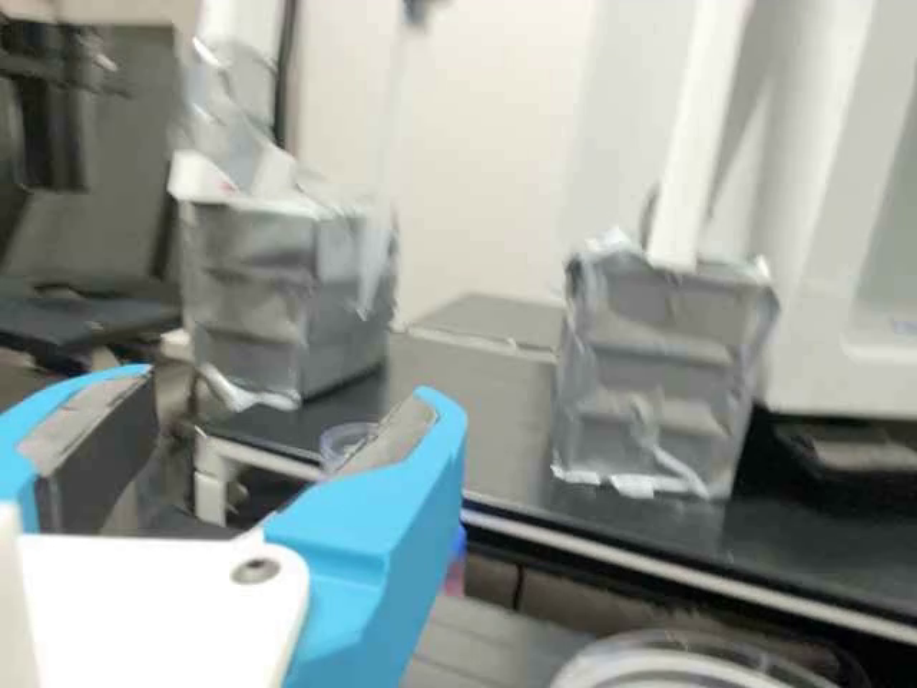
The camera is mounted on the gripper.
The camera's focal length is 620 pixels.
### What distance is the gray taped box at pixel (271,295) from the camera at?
36.6 centimeters

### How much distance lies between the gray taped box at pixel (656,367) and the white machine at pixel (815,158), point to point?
12.6 centimeters

